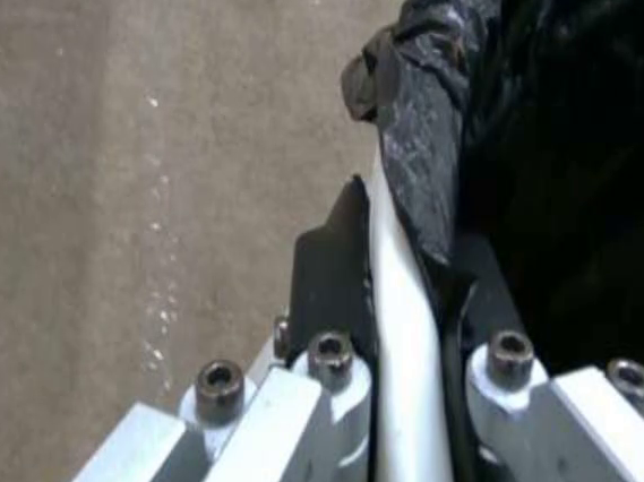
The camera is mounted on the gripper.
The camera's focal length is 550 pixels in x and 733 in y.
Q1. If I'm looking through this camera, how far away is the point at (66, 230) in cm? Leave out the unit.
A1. 50.9

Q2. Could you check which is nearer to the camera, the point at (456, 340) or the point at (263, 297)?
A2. point at (456, 340)

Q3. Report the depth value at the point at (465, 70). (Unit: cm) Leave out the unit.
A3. 12.1

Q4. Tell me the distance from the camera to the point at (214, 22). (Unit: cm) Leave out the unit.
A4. 67.9

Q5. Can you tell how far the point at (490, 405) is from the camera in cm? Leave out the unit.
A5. 8.5

